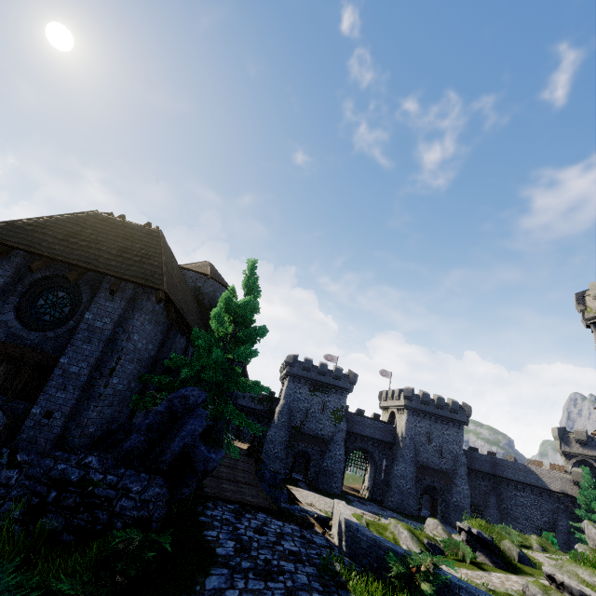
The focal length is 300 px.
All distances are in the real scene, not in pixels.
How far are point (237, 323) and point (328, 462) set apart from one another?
37.2 m

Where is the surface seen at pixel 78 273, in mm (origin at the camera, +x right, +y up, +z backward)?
(-7336, 826, -9969)

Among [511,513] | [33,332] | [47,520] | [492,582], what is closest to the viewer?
[47,520]

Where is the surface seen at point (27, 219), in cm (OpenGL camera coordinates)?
(-1020, 297, -1123)

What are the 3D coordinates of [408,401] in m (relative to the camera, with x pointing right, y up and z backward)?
(17.76, -16.71, -47.97)

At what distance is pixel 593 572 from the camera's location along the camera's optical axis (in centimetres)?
1116

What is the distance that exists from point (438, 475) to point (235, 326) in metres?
46.3

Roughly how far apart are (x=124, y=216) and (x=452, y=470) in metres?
54.2

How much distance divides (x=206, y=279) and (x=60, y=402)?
52.3ft

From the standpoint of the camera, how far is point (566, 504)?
40219mm

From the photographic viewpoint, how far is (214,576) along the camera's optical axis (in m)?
6.20

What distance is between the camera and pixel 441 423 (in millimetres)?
47844

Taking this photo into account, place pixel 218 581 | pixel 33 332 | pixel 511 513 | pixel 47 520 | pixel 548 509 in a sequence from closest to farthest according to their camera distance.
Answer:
pixel 218 581, pixel 47 520, pixel 33 332, pixel 548 509, pixel 511 513

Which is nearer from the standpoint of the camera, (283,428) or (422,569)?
(422,569)

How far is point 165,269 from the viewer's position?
1105 centimetres

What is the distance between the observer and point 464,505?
43281 millimetres

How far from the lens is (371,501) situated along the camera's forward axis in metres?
45.1

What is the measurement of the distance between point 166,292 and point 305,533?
8945 mm

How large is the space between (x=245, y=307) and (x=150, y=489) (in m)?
7.35

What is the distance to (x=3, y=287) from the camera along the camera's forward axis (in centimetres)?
979

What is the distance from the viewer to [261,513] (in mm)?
9898

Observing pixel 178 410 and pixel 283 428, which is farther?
pixel 283 428

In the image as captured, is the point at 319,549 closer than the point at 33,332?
Yes
